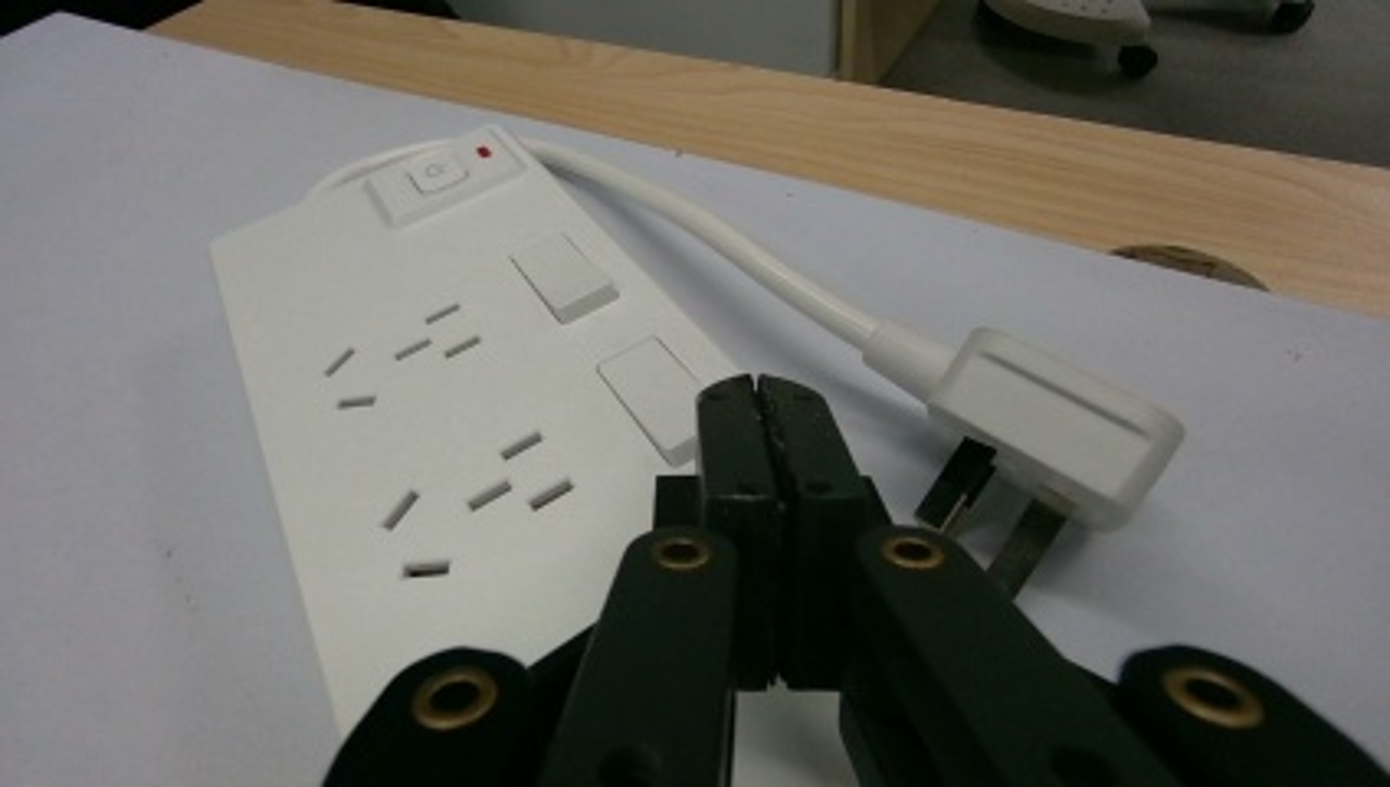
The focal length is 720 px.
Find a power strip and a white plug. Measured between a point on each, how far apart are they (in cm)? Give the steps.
Power strip: pixel (444, 408), depth ≈ 13.7 cm
White plug: pixel (1050, 421), depth ≈ 11.0 cm
Difference across the image ≈ 10.3 cm
Depth difference = 13.7 - 11.0 = 2.7 cm
Total distance = sqrt(difference across the image^2 + depth difference^2) = sqrt(10.3^2 + 2.7^2) = 10.6 cm
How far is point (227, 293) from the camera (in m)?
0.169
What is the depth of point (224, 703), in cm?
13.1
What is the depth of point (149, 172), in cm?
26.5
